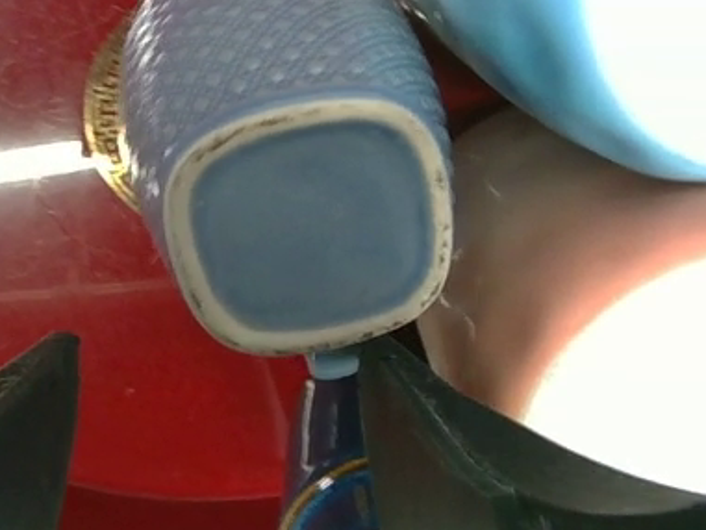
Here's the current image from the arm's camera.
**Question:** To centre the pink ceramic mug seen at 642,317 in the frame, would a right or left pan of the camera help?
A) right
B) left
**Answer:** A

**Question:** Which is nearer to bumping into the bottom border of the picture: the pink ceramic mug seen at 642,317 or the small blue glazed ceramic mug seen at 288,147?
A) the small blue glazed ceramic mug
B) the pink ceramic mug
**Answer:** B

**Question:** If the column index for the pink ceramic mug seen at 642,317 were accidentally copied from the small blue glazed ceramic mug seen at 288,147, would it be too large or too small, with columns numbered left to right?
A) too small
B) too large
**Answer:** A

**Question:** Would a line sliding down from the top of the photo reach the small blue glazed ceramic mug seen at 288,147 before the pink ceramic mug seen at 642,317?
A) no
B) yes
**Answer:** B

